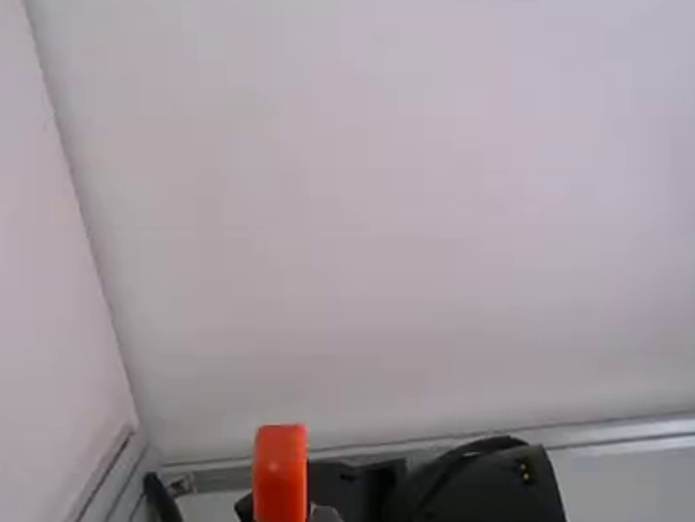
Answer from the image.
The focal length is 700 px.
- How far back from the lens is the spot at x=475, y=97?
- Roughly 849 millimetres
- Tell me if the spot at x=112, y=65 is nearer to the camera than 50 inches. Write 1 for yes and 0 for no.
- 1
